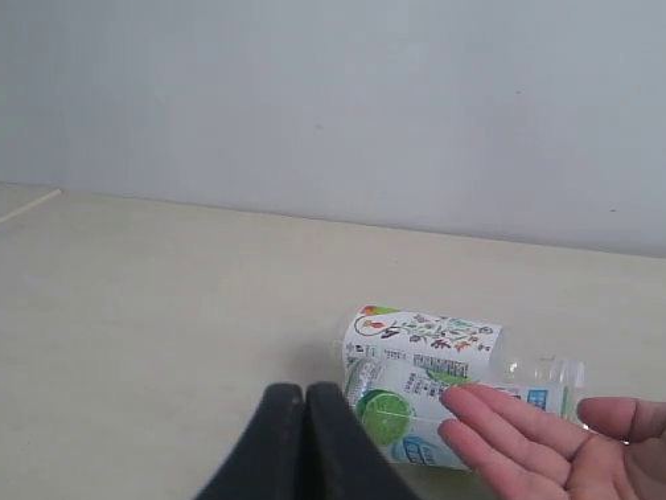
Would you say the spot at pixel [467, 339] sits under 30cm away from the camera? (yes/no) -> no
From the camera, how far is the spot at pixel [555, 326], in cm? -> around 59.0cm
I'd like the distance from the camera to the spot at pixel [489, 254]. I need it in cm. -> around 71.3cm
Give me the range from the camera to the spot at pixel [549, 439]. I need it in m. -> around 0.332m
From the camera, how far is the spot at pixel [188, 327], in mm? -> around 652mm
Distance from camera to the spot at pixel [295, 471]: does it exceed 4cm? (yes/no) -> yes
